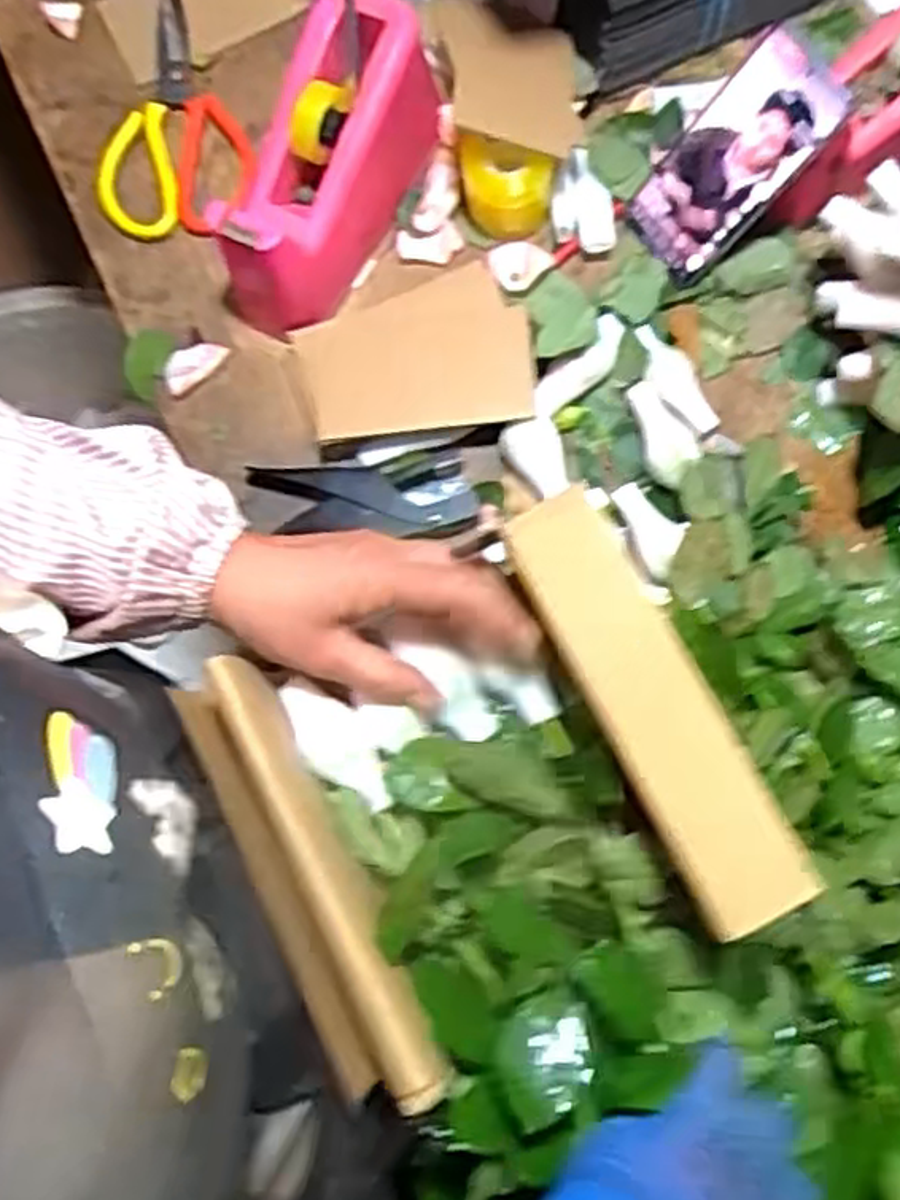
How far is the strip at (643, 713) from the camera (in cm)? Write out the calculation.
Opposite edges: (542, 502), (776, 921)
Real size across the view ~ 21.7 cm
Apparent size = sqrt((776 - 542)**2 + (921 - 502)**2) = 480 px
Focal length ~ 1050 px
Depth = focal length * real size / apparent size = 1050 * 21.7 / 480 = 47.5 cm
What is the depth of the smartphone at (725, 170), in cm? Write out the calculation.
Opposite edges: (822, 61), (652, 253)
Real size across the view ~ 16.3 cm
Apparent size = sqrt((822 - 652)**2 + (253 - 61)**2) = 256 px
Depth = focal length * real size / apparent size = 1050 * 16.3 / 256 = 66.9 cm
